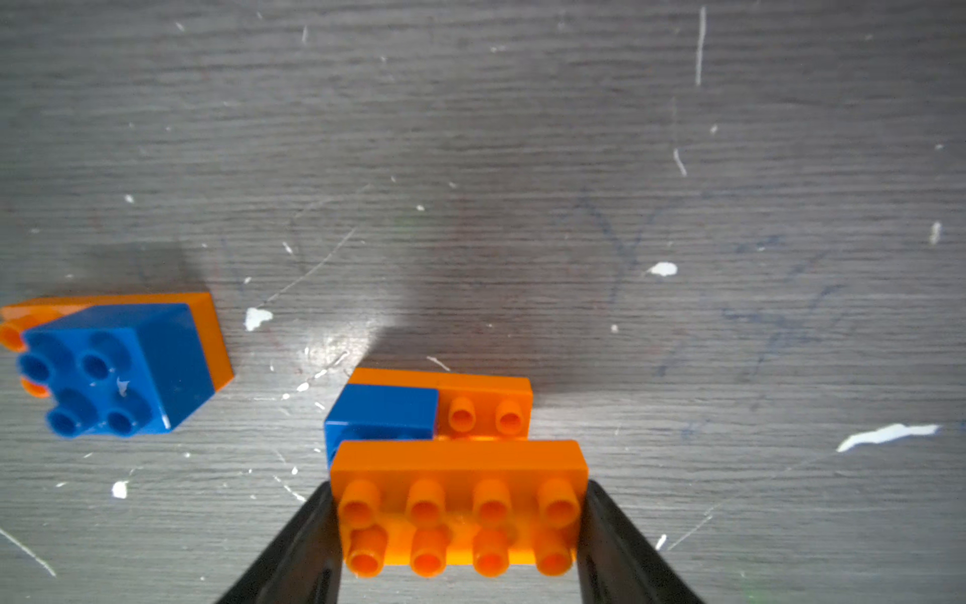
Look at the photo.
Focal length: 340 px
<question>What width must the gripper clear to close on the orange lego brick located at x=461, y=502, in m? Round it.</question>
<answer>0.03 meters</answer>
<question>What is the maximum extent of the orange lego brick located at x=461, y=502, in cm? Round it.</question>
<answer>6 centimeters</answer>
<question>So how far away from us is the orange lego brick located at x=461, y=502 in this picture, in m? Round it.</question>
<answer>0.08 meters</answer>
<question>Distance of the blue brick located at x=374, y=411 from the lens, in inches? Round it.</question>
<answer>4 inches</answer>
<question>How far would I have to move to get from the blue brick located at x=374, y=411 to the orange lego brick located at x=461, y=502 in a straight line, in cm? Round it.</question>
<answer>3 centimeters</answer>
